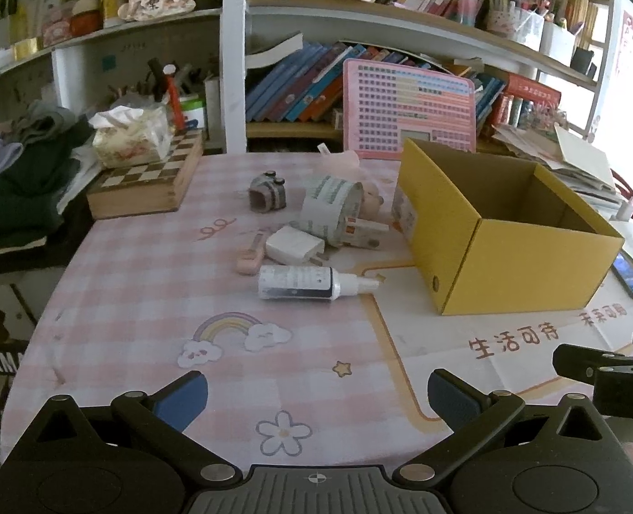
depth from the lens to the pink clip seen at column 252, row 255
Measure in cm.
35.6
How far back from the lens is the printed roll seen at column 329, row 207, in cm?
35.7
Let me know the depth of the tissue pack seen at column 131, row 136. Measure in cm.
43.9
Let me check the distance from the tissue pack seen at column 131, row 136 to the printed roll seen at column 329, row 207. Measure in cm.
33.2
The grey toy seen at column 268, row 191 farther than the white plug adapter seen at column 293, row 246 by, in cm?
8.5
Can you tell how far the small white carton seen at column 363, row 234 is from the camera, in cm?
39.6
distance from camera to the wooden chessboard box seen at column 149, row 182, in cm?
43.1
